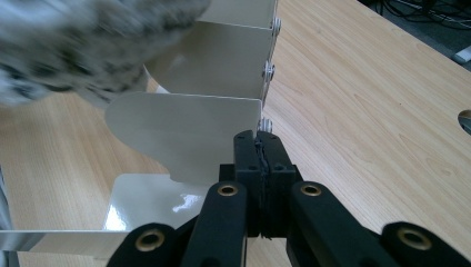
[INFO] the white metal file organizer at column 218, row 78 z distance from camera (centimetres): 17
